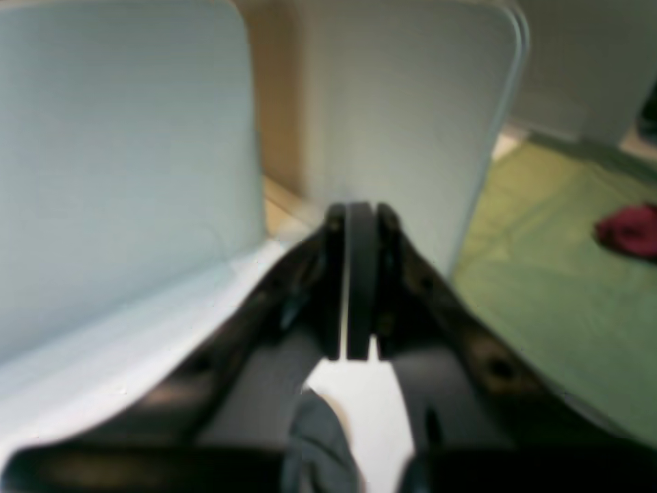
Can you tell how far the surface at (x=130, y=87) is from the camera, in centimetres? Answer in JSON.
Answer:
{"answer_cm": 46.8}
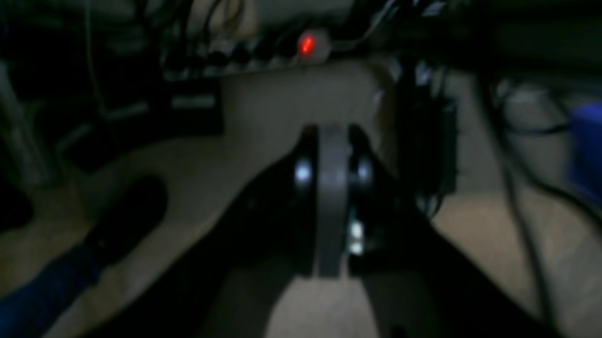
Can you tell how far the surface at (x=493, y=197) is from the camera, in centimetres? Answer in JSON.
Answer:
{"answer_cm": 68.6}
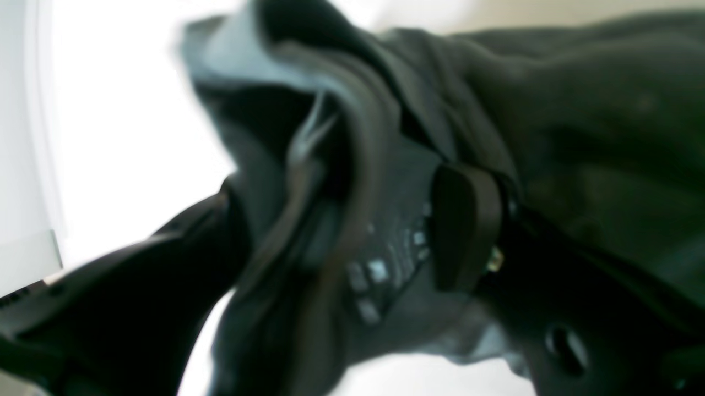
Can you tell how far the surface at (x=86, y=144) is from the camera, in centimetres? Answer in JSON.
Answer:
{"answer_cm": 30.6}
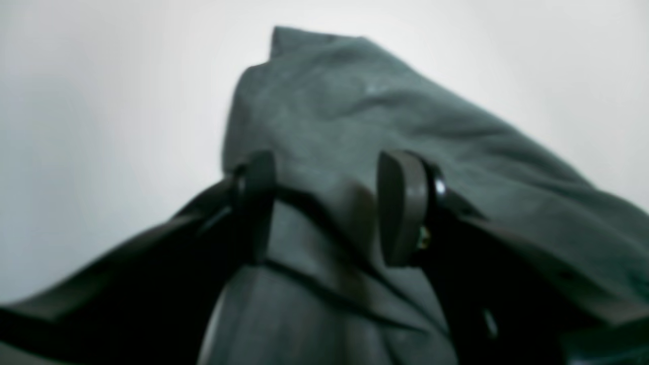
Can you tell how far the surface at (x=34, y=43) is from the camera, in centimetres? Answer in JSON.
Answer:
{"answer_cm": 15.3}
